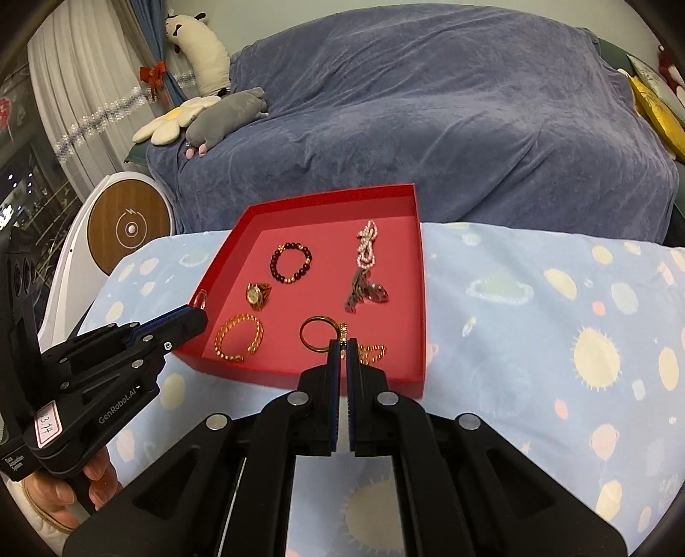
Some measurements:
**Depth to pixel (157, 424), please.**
Around 8 inches.

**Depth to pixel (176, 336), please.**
Around 5 inches.

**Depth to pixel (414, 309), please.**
Around 10 inches.

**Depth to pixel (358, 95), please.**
Around 34 inches.

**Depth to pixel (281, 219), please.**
Around 15 inches.

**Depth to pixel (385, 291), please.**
Around 10 inches.

